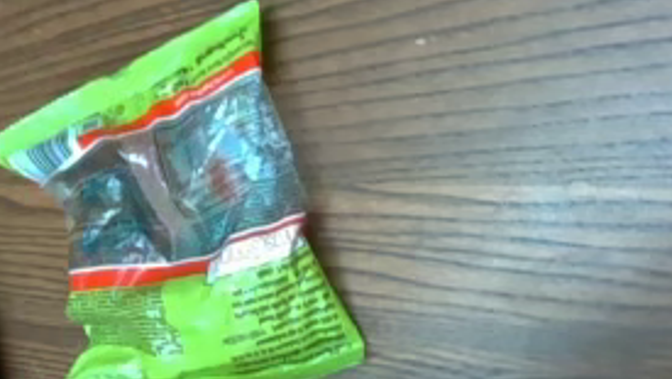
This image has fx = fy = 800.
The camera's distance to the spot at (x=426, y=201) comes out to 333 mm.
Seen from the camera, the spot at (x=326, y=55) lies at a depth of 352 mm.
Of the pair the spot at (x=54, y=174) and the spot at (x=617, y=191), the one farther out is the spot at (x=54, y=174).
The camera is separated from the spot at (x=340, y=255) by 345 mm.
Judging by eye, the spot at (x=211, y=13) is 373 mm from the camera.
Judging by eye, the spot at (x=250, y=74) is 330 mm from the camera.
